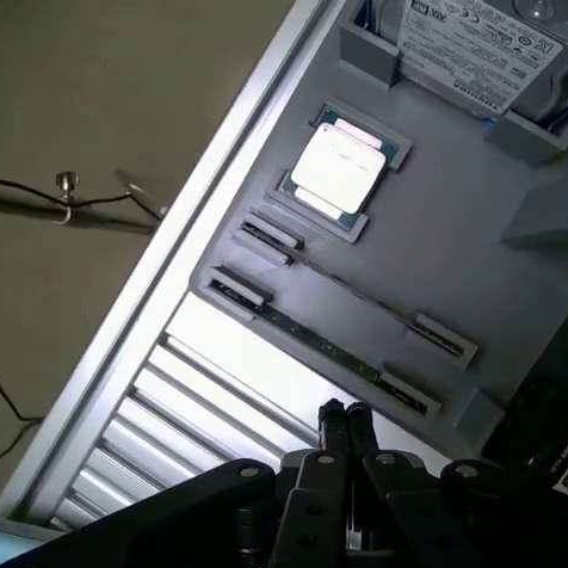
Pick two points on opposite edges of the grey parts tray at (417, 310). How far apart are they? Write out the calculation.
Physical size ~ 16.4 cm
Opposite edges: (322, 372), (482, 132)
Size in the image = sqrt((482 - 322)**2 + (372 - 132)**2) = 288 px
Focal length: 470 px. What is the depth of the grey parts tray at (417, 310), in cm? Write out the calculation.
Distance from the camera = focal length * physical size / size in the image = 470 * 16.4 / 288 = 26.8 cm
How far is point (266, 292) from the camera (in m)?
0.275
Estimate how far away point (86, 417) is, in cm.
29.6
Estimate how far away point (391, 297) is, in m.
0.268
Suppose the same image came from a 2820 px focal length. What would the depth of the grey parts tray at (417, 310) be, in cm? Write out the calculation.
Distance from the camera = focal length * physical size / size in the image = 2820 * 16.4 / 288 = 160.6 cm
